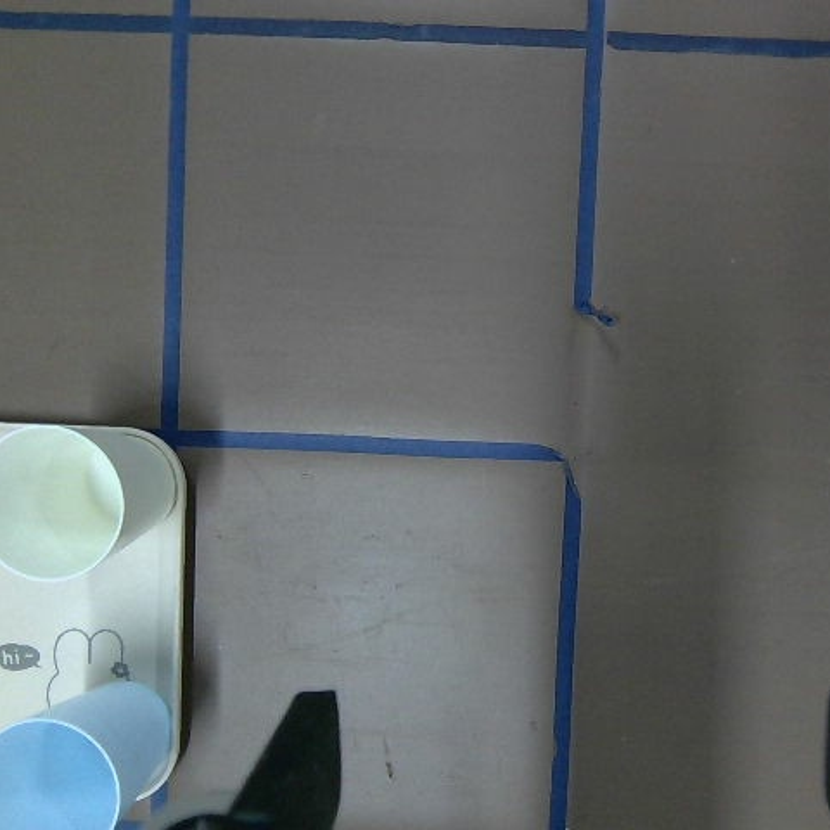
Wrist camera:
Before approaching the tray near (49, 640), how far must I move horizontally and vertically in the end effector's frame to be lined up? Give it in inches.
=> 11.9 inches to the left / 4.4 inches down.
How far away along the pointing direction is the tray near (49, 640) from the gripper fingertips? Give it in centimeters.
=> 30.8 centimeters.
